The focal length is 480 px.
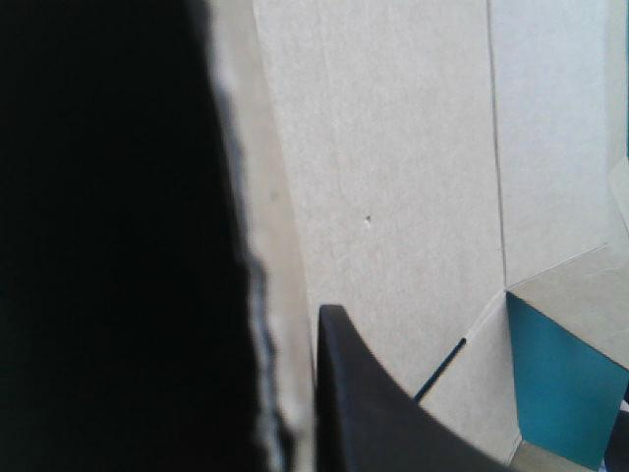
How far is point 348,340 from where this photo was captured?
0.314 ft

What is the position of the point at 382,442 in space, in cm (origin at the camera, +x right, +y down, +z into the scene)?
(0.9, 3.0, 6.4)

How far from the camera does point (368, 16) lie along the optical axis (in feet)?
0.69

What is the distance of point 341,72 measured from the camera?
196mm

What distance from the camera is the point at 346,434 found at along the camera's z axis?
66mm

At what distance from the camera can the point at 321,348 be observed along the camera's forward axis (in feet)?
0.31

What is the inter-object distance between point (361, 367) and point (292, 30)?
0.13 meters

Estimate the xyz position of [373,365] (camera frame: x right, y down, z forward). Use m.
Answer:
(0.011, 0.027, 0.087)

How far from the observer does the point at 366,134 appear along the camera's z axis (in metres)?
0.21

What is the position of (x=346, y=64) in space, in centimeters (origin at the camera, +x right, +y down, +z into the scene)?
(1.5, -6.0, 19.9)

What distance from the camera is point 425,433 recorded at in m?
0.07

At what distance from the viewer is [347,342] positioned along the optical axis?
9.5cm

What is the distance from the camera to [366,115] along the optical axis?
0.21 m
